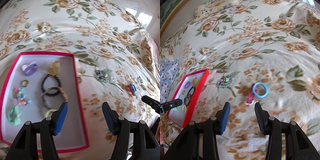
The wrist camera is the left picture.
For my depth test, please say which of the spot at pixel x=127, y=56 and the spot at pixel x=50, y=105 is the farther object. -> spot at pixel x=127, y=56
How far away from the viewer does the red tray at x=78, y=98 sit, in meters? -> 0.197
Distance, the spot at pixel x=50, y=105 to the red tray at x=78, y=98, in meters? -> 0.077
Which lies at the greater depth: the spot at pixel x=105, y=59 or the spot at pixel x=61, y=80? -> spot at pixel x=105, y=59
